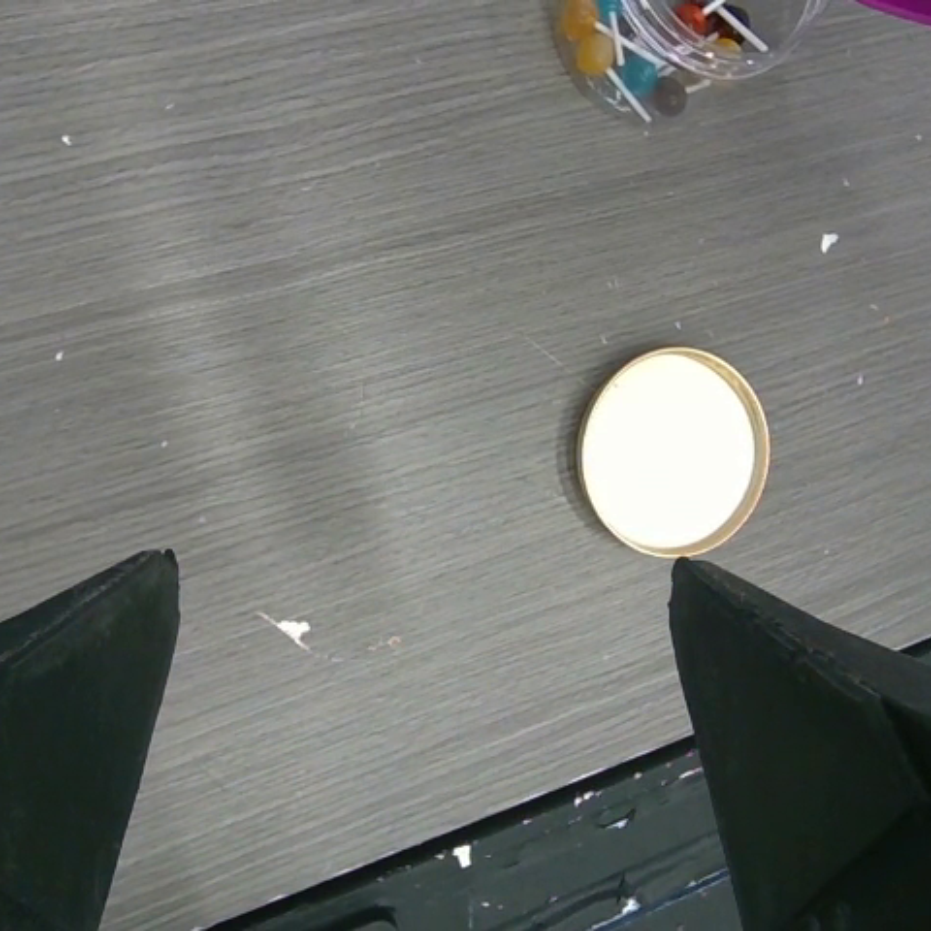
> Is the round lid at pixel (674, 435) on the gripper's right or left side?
right
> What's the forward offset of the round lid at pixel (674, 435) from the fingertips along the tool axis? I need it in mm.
152 mm
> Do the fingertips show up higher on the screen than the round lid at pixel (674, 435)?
no
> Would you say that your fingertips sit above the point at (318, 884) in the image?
yes
